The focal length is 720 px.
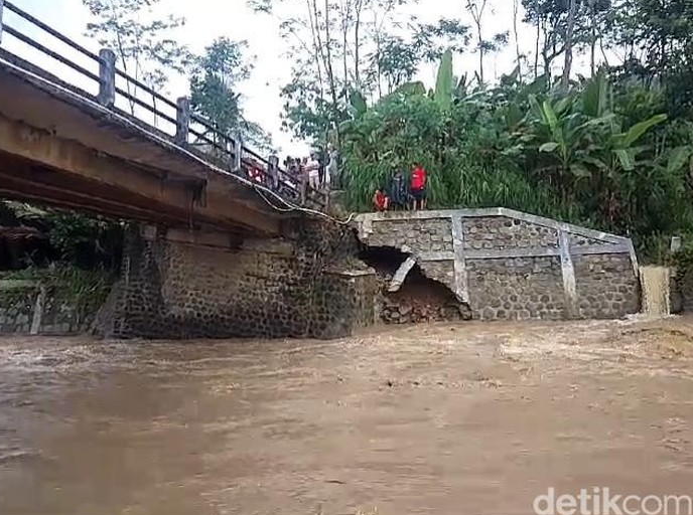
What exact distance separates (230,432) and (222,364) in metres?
5.81

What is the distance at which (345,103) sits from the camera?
25168mm

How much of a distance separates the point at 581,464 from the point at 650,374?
443 centimetres

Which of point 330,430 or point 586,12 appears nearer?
point 330,430

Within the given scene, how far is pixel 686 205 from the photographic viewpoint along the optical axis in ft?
61.2

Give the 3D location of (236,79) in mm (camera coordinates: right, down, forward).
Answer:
(-4968, -8008, 32534)

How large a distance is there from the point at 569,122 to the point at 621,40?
7267 millimetres

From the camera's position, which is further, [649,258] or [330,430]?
[649,258]

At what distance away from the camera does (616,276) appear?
627 inches

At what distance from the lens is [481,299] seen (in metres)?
16.5

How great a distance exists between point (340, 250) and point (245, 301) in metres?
2.58

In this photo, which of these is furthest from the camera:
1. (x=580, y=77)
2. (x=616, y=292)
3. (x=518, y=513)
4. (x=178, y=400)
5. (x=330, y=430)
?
(x=580, y=77)

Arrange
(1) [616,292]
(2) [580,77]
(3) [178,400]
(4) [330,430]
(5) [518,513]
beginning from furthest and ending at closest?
(2) [580,77] → (1) [616,292] → (3) [178,400] → (4) [330,430] → (5) [518,513]

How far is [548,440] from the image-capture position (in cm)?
604

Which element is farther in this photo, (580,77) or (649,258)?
(580,77)

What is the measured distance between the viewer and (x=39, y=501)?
15.4 ft

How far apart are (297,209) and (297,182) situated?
1.65 meters

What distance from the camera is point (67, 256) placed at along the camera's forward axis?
2051cm

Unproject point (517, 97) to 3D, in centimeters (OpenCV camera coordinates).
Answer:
(483, -454, 2045)

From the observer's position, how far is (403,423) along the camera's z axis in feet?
22.7

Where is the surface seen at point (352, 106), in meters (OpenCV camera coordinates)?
(0.17, -4.57, 21.76)

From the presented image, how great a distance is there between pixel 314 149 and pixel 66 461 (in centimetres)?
2076

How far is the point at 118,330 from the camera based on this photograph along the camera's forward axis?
17996mm
